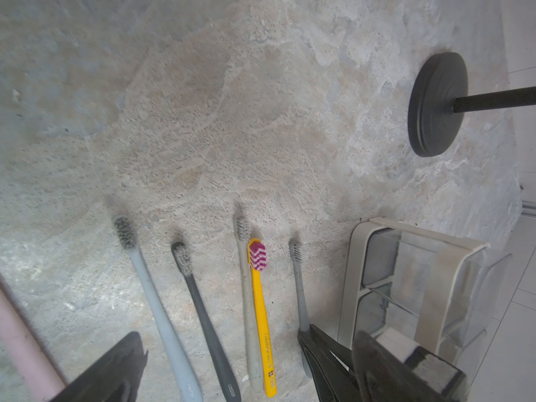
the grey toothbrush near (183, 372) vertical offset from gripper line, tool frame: 105 mm down.
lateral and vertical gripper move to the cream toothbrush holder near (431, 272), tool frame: 161 mm right, then 47 mm down.
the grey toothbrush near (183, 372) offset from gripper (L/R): 54 mm left.
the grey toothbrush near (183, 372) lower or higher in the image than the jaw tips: Lower.
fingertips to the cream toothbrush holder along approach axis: 91 mm.
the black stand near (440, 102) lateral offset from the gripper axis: 226 mm right.
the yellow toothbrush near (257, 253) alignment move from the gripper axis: 6 mm right, then 21 mm down.
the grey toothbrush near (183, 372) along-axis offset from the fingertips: 46 mm.
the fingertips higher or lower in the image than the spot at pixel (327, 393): Higher.
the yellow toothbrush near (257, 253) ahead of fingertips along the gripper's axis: 83 mm.
